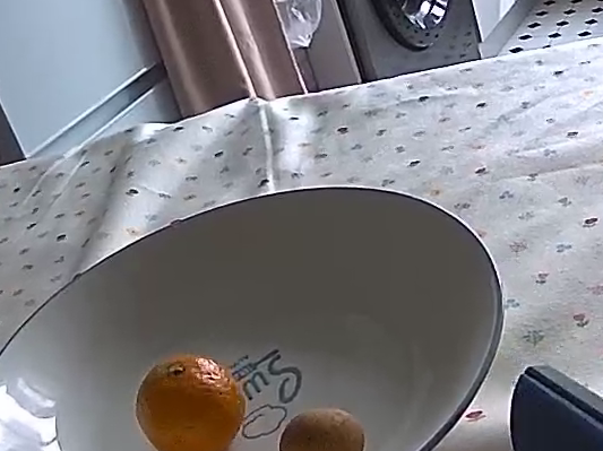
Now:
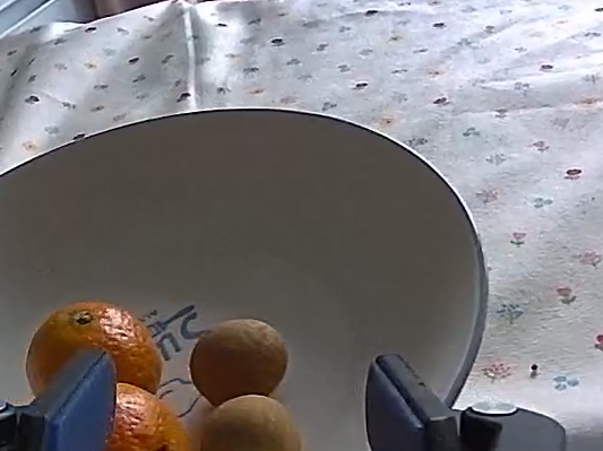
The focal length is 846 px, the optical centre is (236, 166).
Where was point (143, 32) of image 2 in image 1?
[225, 128]
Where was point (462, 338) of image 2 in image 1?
[477, 363]
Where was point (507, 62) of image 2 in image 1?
[538, 133]
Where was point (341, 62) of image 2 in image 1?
[397, 144]
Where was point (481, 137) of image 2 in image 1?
[514, 198]
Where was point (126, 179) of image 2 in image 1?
[218, 252]
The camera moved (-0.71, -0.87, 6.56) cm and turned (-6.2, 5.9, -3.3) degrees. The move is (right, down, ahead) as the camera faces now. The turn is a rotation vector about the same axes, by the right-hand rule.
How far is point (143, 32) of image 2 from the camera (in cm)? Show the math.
Same point in image 1: (225, 128)
Lens distortion: small
With the camera's turn undone = (225, 128) rotated by (6.2, -5.9, 3.3) degrees = (142, 32)
Parallax in x = 142 - 143 = -1 px, too small to triangulate
Estimated depth ~ 51.1 cm
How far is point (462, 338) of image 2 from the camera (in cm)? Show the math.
Same point in image 1: (477, 363)
Lens distortion: too large to triangulate
Estimated depth ~ 19.7 cm
